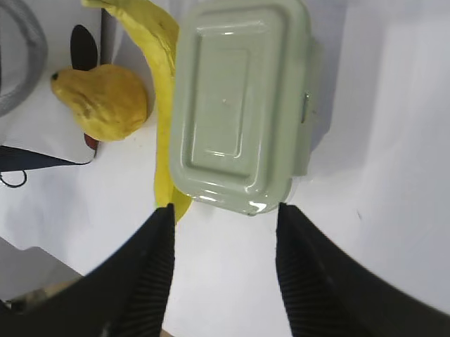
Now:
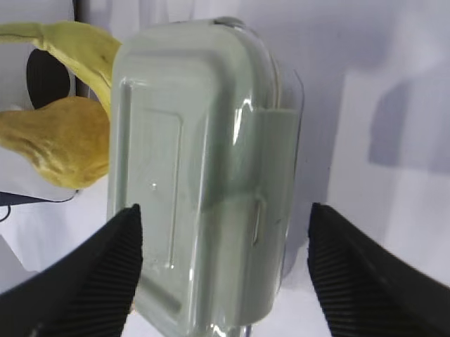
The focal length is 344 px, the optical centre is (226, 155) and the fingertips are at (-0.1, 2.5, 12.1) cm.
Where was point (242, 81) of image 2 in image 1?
[297, 18]
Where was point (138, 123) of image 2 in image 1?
[210, 59]
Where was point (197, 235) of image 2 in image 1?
[264, 118]
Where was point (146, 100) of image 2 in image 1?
[216, 43]
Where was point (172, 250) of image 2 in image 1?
[240, 142]
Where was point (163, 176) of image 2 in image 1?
[232, 92]
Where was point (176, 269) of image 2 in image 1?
[244, 151]
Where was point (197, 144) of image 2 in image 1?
[265, 63]
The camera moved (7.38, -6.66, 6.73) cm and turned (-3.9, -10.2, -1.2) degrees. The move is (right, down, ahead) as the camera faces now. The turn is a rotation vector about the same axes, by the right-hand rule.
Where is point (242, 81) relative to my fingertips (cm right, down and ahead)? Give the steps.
Match in image 1: (297, 18)
Lens distortion: small
Without the rotation = (297, 18) rotated by (3.9, 10.2, 1.2) degrees = (371, -16)
Parallax in x = 371 - 242 = 129 px
Pixels from centre = 371 - 226 = 145 px
Depth = (focal length * move right - pixels from centre * move ahead) / parallax = (344 * 7.38 - 145 * 6.73) / 129 = (2538.72 - 975.85) / 129 = 1562.87 / 129 = 12.1 cm
Right of the camera = (x - centre x) * depth / focal length = (242 - 226) * 12.1 / 344 = 0.6 cm
Down from the camera = (y - centre y) * depth / focal length = (81 - 155) * 12.1 / 344 = -2.6 cm
Offset = (right, down, depth) - fingertips = (0.6, -2.6, 12.1) - (-0.1, 2.5, 12.1) = (0.7, -5.1, 0.0) cm
Between the fingers? no
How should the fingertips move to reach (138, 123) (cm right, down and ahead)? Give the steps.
Match in image 1: (210, 59)
Lens distortion: small
Without the rotation = (210, 59) rotated by (3.9, 10.2, 1.2) degrees = (274, 33)
Parallax in x = 274 - 138 = 136 px
Pixels from centre = 274 - 226 = 48 px
Depth = (focal length * move right - pixels from centre * move ahead) / parallax = (344 * 7.38 - 48 * 6.73) / 136 = (2538.72 - 323.04) / 136 = 2215.68 / 136 = 16.3 cm
Right of the camera = (x - centre x) * depth / focal length = (138 - 226) * 16.3 / 344 = -4.2 cm
Down from the camera = (y - centre y) * depth / focal length = (123 - 155) * 16.3 / 344 = -1.5 cm
Offset = (right, down, depth) - fingertips = (-4.2, -1.5, 16.3) - (-0.1, 2.5, 12.1) = (-4.1, -4.0, 4.2) cm
Between the fingers? no
